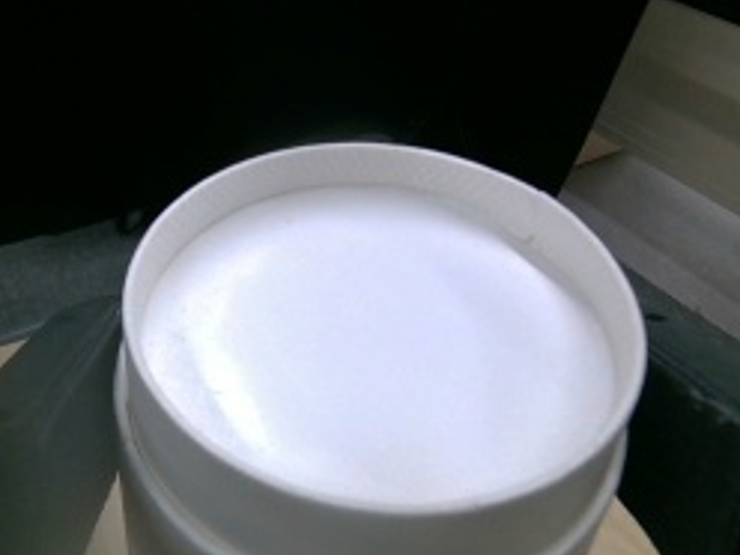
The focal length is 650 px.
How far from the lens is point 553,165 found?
1.334 m

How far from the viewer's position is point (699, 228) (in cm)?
183.3

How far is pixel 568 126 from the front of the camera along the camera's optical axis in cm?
126.9

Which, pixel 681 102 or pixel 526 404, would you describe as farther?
pixel 681 102

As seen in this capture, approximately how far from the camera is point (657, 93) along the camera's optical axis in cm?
152.9

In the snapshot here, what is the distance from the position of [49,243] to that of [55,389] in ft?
5.743

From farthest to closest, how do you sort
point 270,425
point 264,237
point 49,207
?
point 49,207 > point 264,237 > point 270,425

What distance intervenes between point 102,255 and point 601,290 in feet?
5.549

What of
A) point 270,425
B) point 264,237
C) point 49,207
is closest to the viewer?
point 270,425

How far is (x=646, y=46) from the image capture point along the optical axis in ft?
4.987

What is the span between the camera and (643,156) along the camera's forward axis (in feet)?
5.240

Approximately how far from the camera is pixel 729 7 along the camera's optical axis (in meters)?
0.990

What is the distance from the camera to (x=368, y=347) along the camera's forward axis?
8.1 centimetres

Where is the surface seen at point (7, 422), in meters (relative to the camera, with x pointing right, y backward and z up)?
(-0.038, -0.063, -0.015)

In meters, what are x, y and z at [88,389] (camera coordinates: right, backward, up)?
(-0.034, -0.074, -0.013)

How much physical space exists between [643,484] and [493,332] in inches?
1.13

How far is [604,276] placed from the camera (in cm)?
8.7

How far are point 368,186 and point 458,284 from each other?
1.01 inches

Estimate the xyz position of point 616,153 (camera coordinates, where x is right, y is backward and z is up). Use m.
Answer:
(0.736, -2.065, 0.374)

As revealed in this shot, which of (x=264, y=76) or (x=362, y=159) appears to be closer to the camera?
(x=362, y=159)

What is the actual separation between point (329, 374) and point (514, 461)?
0.023 meters

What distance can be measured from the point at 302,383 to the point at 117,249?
169.3 centimetres
